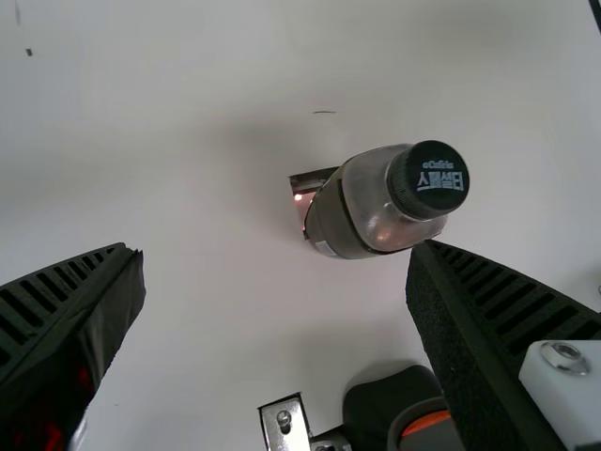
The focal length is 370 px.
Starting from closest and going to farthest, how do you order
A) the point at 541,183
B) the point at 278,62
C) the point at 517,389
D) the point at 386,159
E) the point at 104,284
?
the point at 517,389, the point at 104,284, the point at 386,159, the point at 278,62, the point at 541,183

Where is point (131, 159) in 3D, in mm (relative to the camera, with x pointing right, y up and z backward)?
(-143, 51, -310)

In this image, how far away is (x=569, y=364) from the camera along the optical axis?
6.2 centimetres

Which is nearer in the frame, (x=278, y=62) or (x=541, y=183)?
(x=278, y=62)

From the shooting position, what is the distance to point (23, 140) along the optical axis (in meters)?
0.294

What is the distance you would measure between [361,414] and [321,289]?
0.105 meters

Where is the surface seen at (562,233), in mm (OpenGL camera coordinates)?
(287, -15, -398)

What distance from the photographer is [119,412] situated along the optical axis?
0.278 meters

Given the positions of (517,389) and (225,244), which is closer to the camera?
(517,389)

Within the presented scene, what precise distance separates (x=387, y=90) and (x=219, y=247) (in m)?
0.233

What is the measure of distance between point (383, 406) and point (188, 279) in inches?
7.40

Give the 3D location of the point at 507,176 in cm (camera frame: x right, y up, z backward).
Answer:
(22.4, 4.7, -39.4)

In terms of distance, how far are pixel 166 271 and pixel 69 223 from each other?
8.6 centimetres

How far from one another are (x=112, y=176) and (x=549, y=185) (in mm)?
447

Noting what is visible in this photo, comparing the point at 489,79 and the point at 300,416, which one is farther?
the point at 489,79

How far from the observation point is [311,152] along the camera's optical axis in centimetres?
34.7

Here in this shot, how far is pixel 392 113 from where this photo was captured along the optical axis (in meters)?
0.375

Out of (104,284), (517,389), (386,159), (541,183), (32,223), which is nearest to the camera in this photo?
(517,389)

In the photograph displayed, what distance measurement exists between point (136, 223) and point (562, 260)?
43.1cm

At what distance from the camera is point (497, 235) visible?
14.92 inches

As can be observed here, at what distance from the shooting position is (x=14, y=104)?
296 millimetres

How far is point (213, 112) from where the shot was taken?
0.333 metres

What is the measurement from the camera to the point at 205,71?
33.7cm
